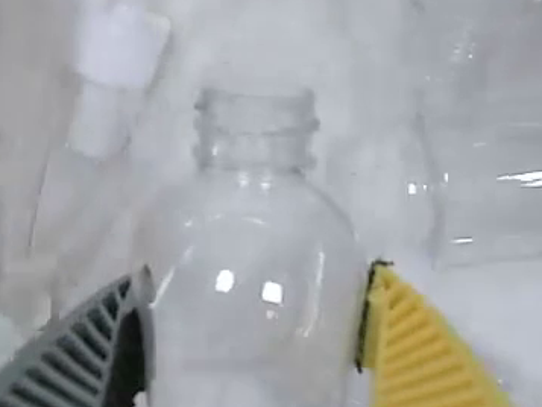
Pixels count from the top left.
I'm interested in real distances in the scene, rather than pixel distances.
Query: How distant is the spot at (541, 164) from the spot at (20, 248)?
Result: 158 millimetres
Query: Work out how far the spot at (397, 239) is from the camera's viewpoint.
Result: 211 millimetres
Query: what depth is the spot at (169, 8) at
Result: 181 millimetres
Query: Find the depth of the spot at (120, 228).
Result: 207 millimetres
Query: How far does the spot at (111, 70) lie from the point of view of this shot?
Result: 187 millimetres
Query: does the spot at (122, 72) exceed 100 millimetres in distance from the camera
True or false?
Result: true
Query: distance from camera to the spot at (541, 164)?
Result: 202 millimetres
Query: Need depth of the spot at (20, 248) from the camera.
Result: 211 millimetres
